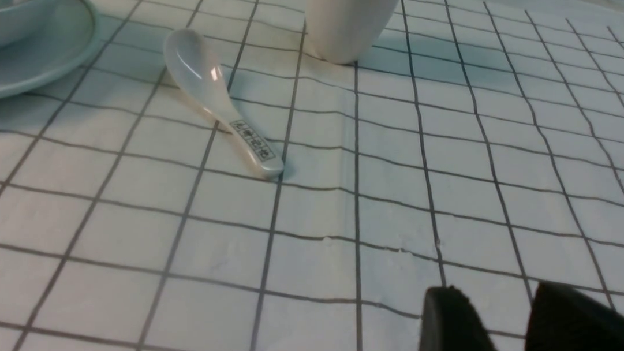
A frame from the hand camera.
[request] Estimate how far from the lens the surface at (160, 253) is.
[reply] I'd say 26.9 cm.
[request] Next, the distance between the surface at (106, 121) and the surface at (589, 283).
[reply] Around 31.1 cm.
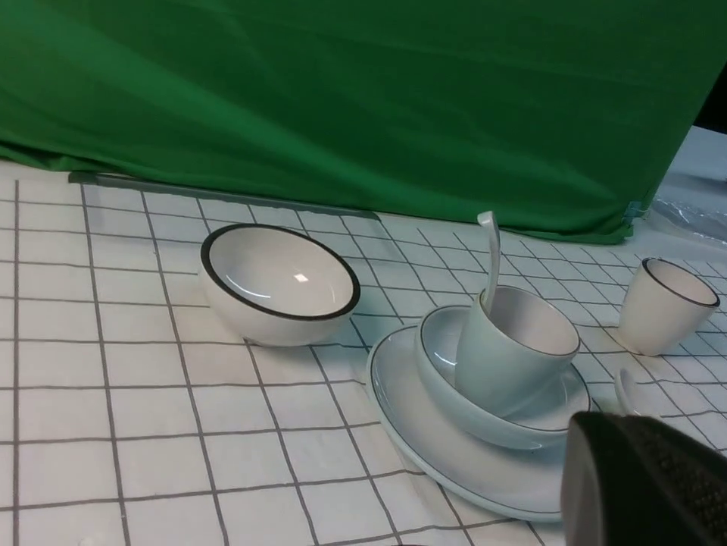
[request] Estimate how far from the lens the surface at (721, 366) is.
[reply] I'd say 71.1 cm.
[request] Next, the distance between the surface at (378, 526) and the surface at (667, 312).
[reply] Around 38.6 cm.
